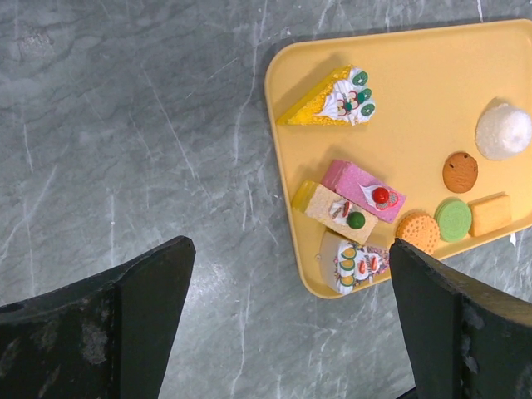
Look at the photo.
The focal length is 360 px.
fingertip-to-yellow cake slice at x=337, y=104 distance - 15.4 cm
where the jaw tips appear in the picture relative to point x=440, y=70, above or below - below
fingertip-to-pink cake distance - 15.0 cm
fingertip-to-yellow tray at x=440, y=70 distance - 27.7 cm
